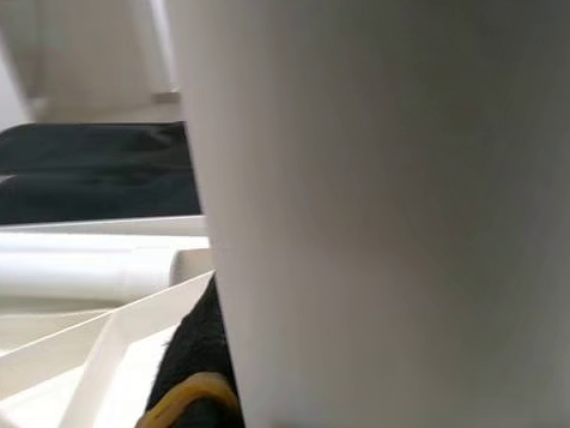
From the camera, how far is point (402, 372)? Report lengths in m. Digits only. 0.057
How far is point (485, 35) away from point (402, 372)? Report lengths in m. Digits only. 0.038
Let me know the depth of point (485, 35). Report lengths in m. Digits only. 0.039
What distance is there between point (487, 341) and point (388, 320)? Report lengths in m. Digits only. 0.012
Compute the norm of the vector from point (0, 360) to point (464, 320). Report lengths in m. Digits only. 0.335
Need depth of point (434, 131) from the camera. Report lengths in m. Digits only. 0.043
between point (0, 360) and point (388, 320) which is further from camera point (0, 360)
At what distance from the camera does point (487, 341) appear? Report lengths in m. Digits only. 0.054
